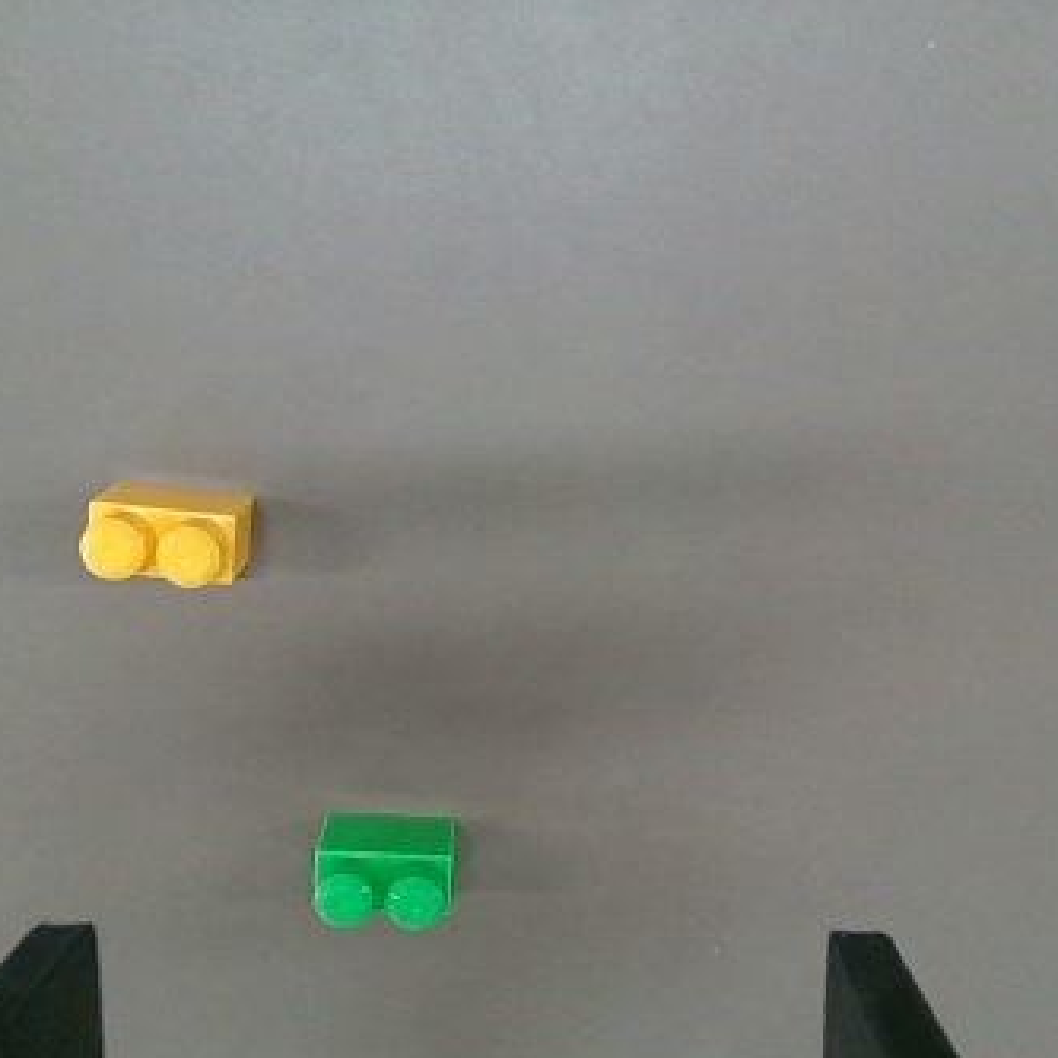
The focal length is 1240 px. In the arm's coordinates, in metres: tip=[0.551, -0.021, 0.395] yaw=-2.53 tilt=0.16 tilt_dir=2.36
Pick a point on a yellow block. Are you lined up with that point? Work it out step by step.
Yellow block: at (144, 529)
Spot straight below the gripper: (497, 416)
Offset right in the image ≈ -0.149 m
Offset up in the image ≈ -0.037 m
Image right, in the arm's axes = (cos(yaw), sin(yaw)) = (cos(-2.53), sin(-2.53)) = (-0.819, -0.574)
Image up, in the arm's axes = (-sin(yaw), cos(yaw)) = (0.574, -0.819)
Move = offset right × image right + offset up × image up = -0.149 × (-0.819, -0.574) + (-0.037) × (0.574, -0.819) = (0.101, 0.116) m
New position = tip + move = (0.551, -0.021) + (0.101, 0.116) = (0.652, 0.095) m
Distance to move = √(0.101² + 0.116²) = 0.154 m
Lined up (within 0.02 m)? 0.154 ≥ 0.02, so no
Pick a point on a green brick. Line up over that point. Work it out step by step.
Green brick: at (386, 862)
Spot straight below the gripper: (497, 416)
Offset right in the image ≈ -0.057 m
Offset up in the image ≈ -0.197 m
Image right, in the arm's axes = (cos(yaw), sin(yaw)) = (cos(-2.53), sin(-2.53)) = (-0.819, -0.574)
Image up, in the arm's axes = (-sin(yaw), cos(yaw)) = (0.574, -0.819)
Move = offset right × image right + offset up × image up = -0.057 × (-0.819, -0.574) + (-0.197) × (0.574, -0.819) = (-0.066, 0.194) m
New position = tip + move = (0.551, -0.021) + (-0.066, 0.194) = (0.485, 0.173) m
Distance to move = √((-0.066)² + 0.194²) = 0.205 m
Lined up before the move (within 0.02 m)? 0.205 ≥ 0.02, so no
